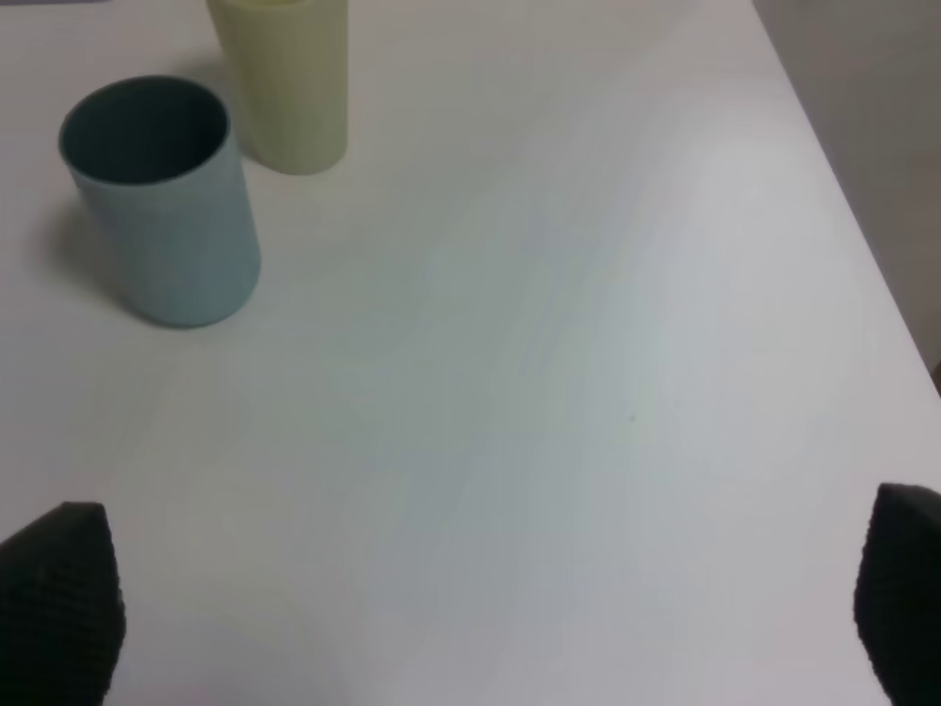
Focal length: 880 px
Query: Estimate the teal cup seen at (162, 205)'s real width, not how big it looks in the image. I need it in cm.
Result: 6.3
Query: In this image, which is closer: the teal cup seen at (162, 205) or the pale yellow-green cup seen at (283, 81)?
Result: teal cup
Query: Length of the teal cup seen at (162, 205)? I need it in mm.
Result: 113
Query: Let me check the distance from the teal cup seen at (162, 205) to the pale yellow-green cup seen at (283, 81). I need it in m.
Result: 0.112
